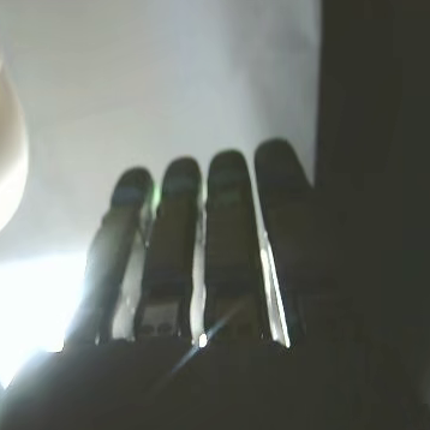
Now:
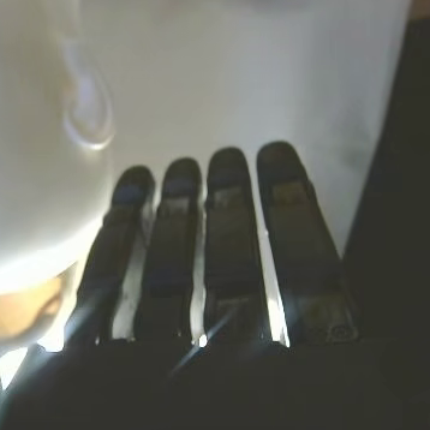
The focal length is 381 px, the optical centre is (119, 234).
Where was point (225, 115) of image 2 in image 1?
[158, 55]
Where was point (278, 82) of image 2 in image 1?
[203, 6]
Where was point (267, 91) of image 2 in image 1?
[194, 19]
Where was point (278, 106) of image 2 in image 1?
[209, 31]
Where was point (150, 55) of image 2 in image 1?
[67, 11]
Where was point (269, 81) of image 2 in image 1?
[194, 7]
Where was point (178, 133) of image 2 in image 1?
[115, 86]
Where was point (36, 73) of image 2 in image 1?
out of view
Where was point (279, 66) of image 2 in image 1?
out of view
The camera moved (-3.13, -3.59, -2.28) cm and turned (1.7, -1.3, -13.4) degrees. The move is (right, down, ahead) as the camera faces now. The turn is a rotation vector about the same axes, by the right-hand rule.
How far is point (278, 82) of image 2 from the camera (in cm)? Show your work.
Match in image 1: (203, 6)
Lens distortion: too large to triangulate
Depth by eye ≈ 47.4 cm
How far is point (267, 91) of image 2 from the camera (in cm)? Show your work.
Match in image 1: (194, 19)
Lens distortion: too large to triangulate
Depth by eye ≈ 47.9 cm
